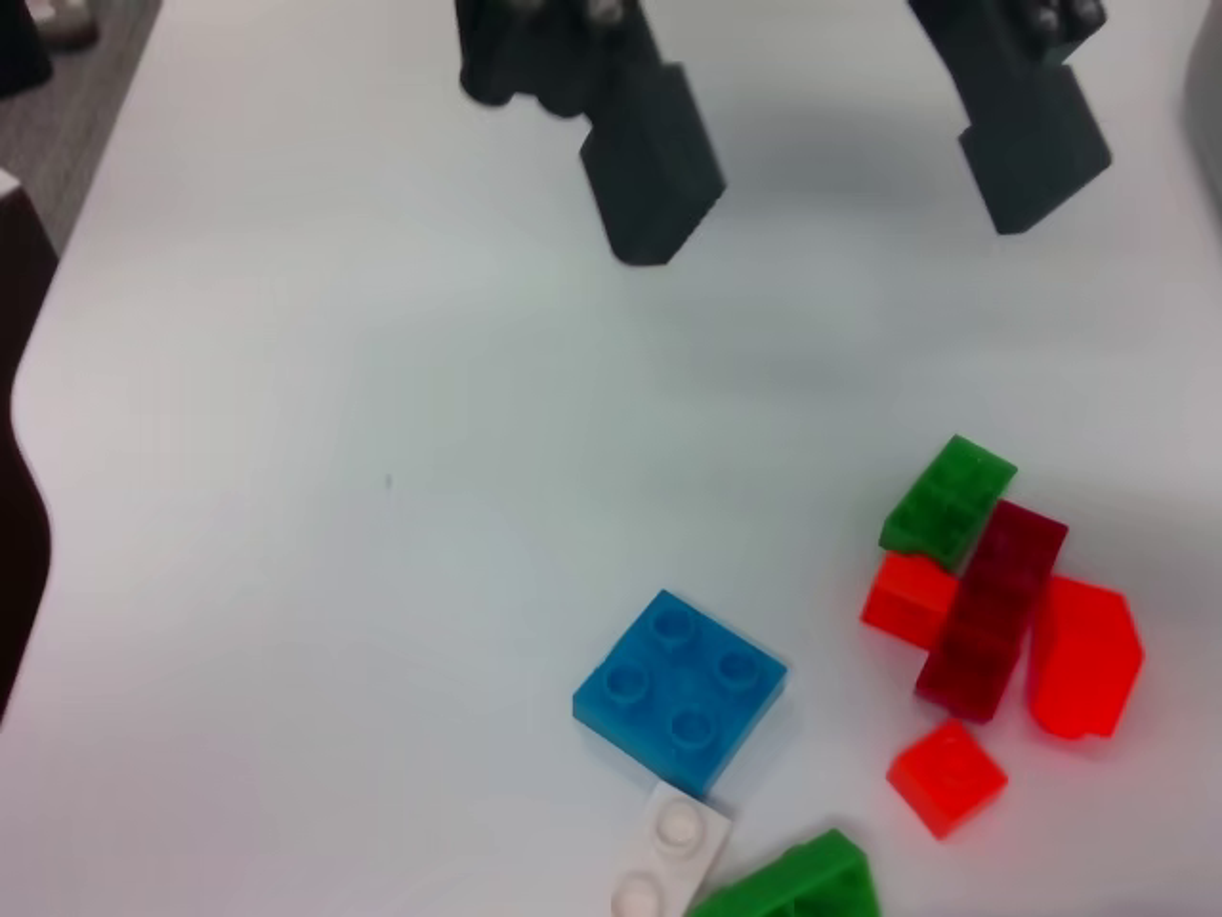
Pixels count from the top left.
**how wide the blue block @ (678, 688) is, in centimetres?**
3.2 centimetres

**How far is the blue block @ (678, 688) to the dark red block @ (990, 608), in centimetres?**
6.7 centimetres

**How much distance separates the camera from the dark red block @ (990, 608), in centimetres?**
23.9 centimetres

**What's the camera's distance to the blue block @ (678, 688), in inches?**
9.1 inches

